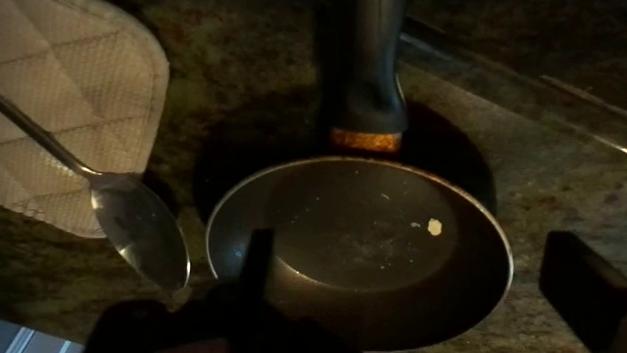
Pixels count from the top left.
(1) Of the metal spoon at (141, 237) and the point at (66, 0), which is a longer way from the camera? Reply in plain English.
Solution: The metal spoon at (141, 237) is the more distant one.
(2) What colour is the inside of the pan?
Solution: The inside of the pan is dark grey, close to black.
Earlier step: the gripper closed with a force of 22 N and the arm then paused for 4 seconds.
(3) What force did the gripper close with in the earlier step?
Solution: 22 N
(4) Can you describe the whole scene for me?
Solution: A dark frying pan with a black handle sits on a mottled stone-like countertop in dim light. To its left, a metal spoon rests partly on a pale quilted cloth. Dark gripper fingers reach in from the bottom and right of the view.
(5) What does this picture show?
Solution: It shows a dimly lit countertop with a frying pan, a metal spoon and a quilted pad, seen from behind a dark gripper.
